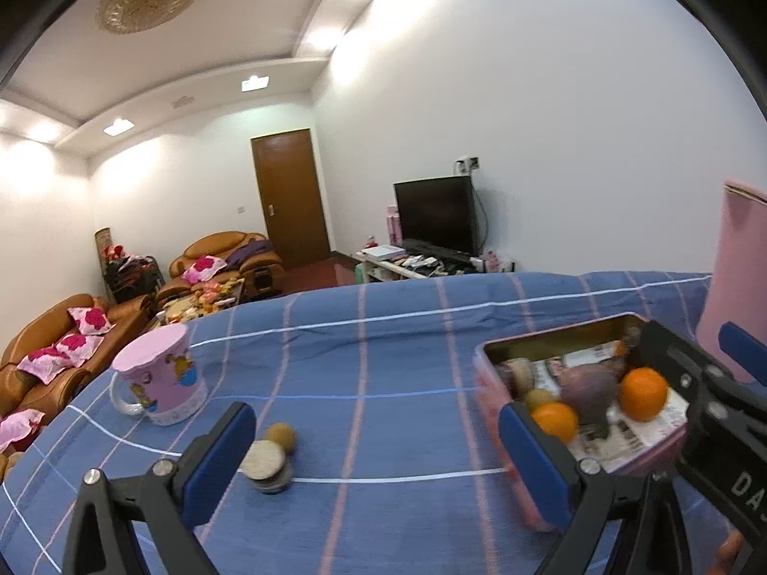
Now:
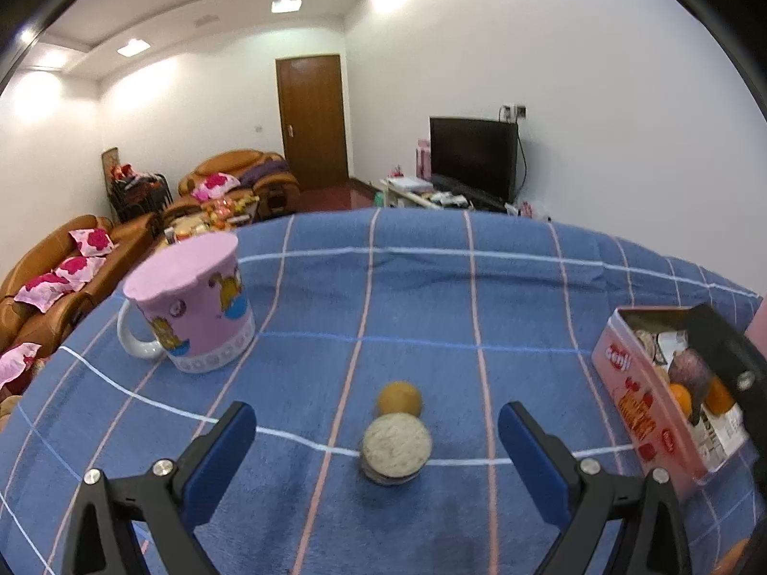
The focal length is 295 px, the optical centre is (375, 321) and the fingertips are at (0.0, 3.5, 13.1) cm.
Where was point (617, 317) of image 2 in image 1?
[479, 352]
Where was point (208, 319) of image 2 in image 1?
[168, 386]
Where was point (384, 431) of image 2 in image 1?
[254, 451]
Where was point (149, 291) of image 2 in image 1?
[127, 365]
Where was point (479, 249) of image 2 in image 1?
[369, 316]
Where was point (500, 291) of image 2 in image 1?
[388, 348]
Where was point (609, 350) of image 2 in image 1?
[478, 383]
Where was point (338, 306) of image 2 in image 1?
[263, 374]
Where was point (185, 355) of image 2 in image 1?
[156, 411]
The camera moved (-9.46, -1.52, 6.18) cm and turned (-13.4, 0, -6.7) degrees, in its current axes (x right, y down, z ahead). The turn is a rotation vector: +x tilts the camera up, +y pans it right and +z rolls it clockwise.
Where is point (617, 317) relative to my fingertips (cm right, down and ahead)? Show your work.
Same point in image 1: (479, 352)
Lens distortion: too large to triangulate
Depth by eye ~ 15.9 cm
Right of the camera ~ 17.6 cm
Down from the camera ~ -0.3 cm
From the fingertips = (right, down, depth) - fingertips = (17.6, -0.3, 15.9) - (0.0, 3.5, 13.1) = (17.6, -3.8, 2.8) cm
Would the fingertips close on that exact spot? no
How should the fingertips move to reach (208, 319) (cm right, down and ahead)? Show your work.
Same point in image 1: (168, 386)
Lens distortion: too large to triangulate
Depth by eye ~ 18.2 cm
Right of the camera ~ -11.7 cm
Down from the camera ~ -0.1 cm
From the fingertips = (right, down, depth) - fingertips = (-11.7, -0.1, 18.2) - (0.0, 3.5, 13.1) = (-11.7, -3.6, 5.1) cm
Would the fingertips close on that exact spot? no
